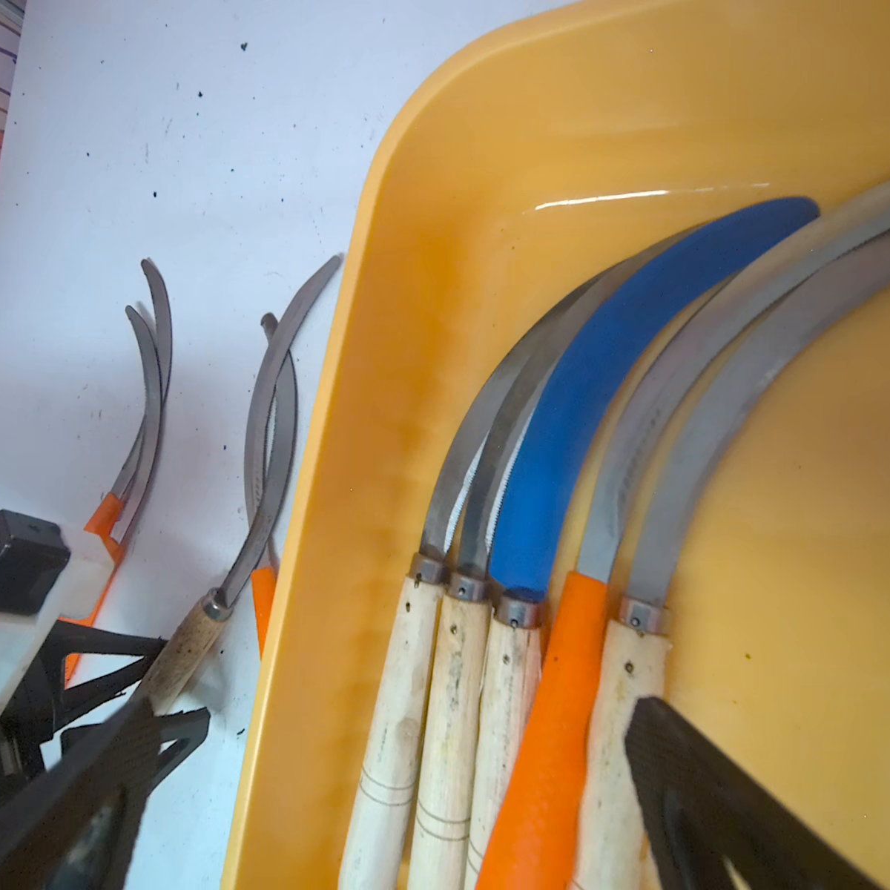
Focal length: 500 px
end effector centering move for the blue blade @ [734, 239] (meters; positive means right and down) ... [0.116, -0.070]
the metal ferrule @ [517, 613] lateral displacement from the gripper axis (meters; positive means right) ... 0.044
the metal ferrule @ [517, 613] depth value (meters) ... 0.189
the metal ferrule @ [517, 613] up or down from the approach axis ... down
